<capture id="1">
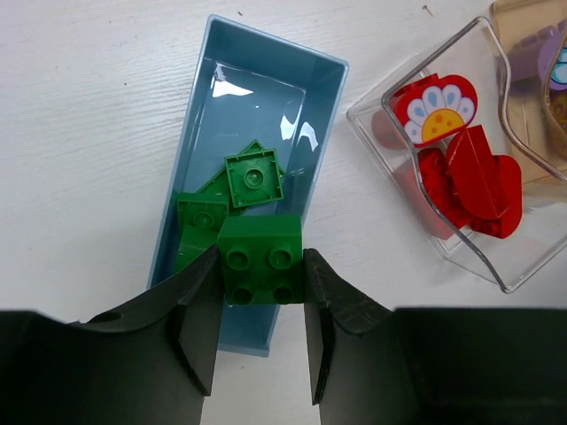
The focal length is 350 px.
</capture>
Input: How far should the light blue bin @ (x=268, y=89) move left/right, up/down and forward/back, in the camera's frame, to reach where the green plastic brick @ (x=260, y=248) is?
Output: Left 0.0 centimeters, then down 10.0 centimeters, then back 11.1 centimeters.
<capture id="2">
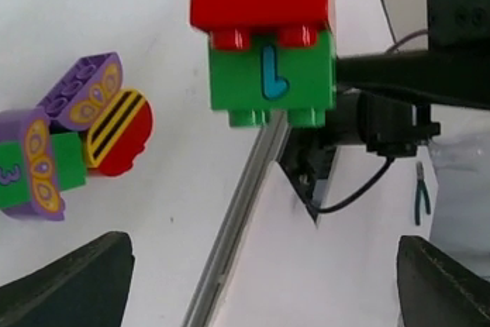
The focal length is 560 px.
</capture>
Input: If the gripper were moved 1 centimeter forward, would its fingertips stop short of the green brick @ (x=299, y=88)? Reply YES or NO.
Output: YES.
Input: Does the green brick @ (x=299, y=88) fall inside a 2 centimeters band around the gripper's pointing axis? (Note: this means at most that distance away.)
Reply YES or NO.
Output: NO.
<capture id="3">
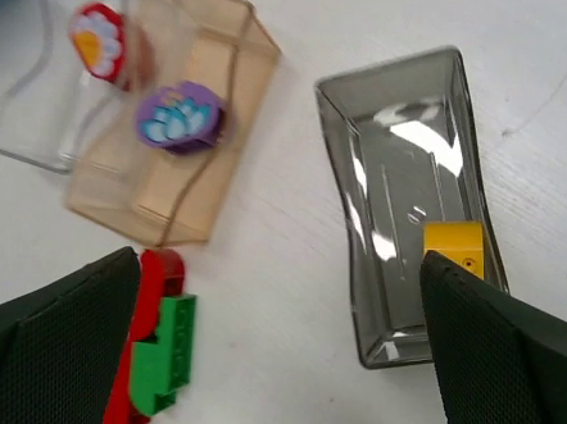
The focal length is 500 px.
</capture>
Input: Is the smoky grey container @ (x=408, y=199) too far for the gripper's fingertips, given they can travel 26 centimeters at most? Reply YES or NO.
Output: NO.
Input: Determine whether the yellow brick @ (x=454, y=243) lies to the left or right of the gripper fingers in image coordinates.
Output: Right.
